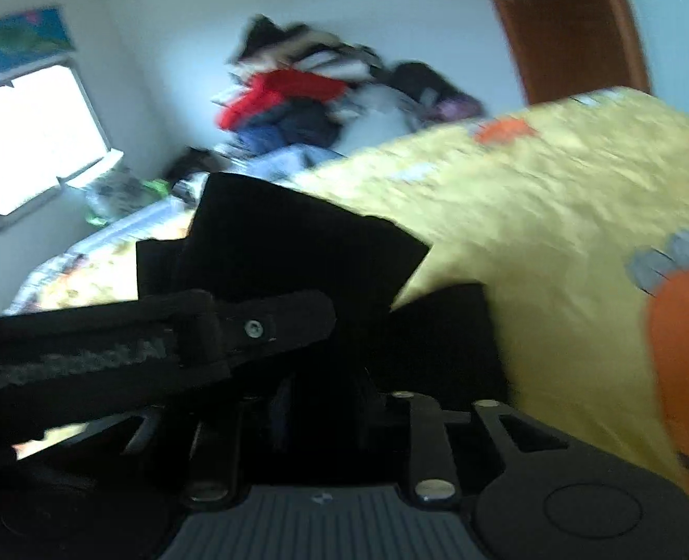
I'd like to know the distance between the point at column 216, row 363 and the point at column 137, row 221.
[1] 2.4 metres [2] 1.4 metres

2

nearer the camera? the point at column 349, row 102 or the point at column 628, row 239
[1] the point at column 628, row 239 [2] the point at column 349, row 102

1

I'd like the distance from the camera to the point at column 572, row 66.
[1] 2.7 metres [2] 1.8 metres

2

